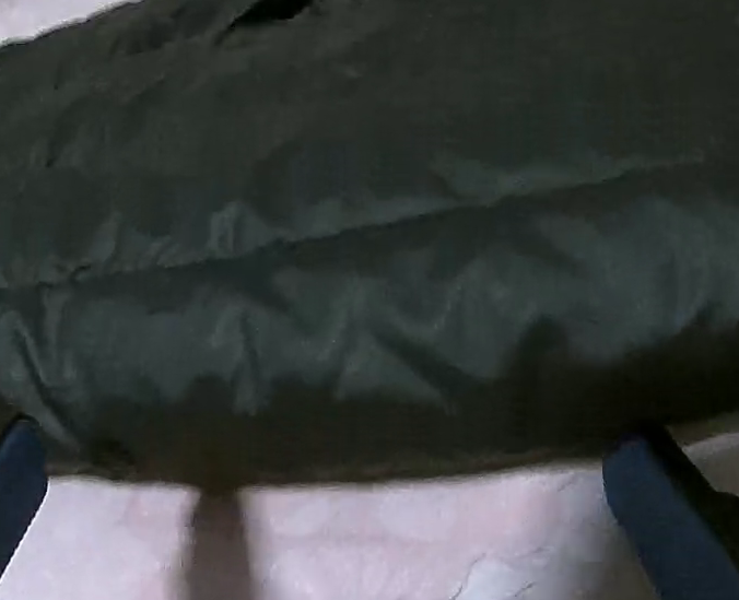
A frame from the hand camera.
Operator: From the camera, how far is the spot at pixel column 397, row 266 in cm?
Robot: 11.0 cm
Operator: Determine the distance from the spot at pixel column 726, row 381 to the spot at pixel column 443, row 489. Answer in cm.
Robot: 5.8 cm
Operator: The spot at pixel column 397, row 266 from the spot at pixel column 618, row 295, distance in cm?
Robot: 3.6 cm
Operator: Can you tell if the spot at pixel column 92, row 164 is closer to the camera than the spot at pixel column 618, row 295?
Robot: No
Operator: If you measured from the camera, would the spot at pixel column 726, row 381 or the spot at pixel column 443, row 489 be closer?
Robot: The spot at pixel column 726, row 381
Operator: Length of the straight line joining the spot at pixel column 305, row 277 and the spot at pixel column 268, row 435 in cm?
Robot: 3.0 cm
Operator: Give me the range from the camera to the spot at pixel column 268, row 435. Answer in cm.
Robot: 12.0 cm
